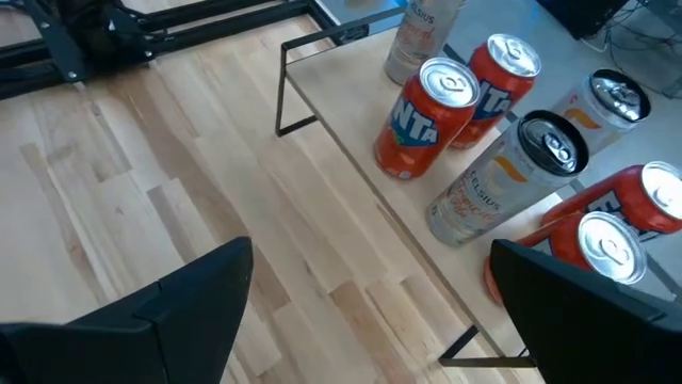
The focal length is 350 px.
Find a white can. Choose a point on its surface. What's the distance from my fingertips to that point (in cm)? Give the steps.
Where the fingertips would meet: at (381, 250), depth ≈ 10.9 cm
White can: at (429, 16), depth ≈ 35.3 cm
Forward = object depth - fingertip depth = 35.3 - 10.9 = 24.4 cm
Right of the fingertips ≈ 7.4 cm
Down from the fingertips ≈ -19.9 cm
Distance = sqrt(forward^2 + right^2 + down^2) = sqrt(24.4^2 + 7.4^2 + (-19.9)^2) = 32.3 cm
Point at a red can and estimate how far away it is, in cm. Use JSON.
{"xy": [432, 112], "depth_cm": 28.6}
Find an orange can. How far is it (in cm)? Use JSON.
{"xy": [590, 239], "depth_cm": 24.9}
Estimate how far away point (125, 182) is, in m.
0.463
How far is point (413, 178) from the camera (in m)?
0.385
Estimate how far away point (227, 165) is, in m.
0.507
